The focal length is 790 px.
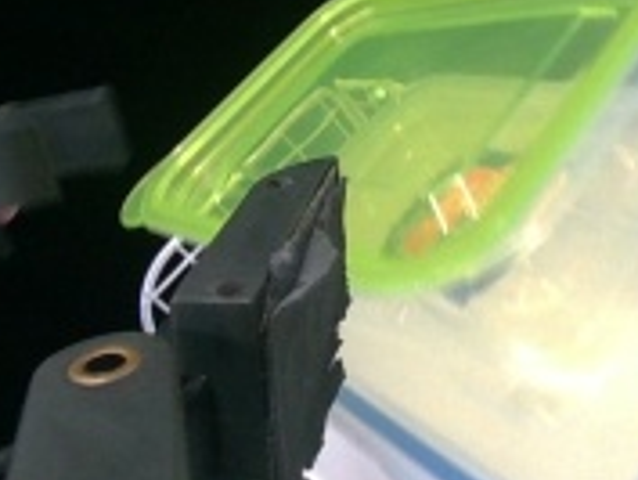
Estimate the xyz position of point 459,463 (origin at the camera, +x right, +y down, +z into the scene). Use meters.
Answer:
(0.031, 0.049, 0.173)

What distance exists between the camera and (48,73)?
1133 mm

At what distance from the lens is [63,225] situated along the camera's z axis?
1.192m

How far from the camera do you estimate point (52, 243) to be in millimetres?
1192

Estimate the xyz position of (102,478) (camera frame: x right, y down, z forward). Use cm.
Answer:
(-1.4, 1.6, 5.8)

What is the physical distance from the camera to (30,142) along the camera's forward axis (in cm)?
22.9

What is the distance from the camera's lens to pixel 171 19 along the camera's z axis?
1194 millimetres

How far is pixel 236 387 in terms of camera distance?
7.4 centimetres

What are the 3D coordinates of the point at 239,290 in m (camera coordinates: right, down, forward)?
(-0.007, 0.004, 0.073)

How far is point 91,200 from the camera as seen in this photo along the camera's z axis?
120.1 centimetres

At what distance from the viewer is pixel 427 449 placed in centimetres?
18.2

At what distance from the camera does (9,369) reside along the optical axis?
3.976 ft
